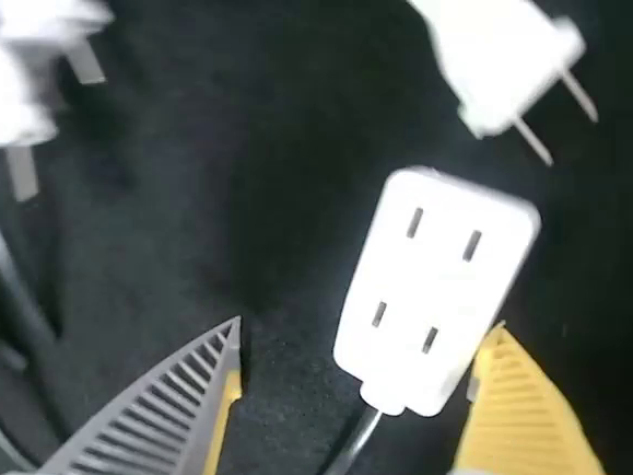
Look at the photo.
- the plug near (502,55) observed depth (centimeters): 11.0
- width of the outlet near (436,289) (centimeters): 3.4
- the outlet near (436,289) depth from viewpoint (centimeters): 11.8
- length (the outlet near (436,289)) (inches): 2.5
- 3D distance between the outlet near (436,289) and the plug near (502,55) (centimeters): 5.4
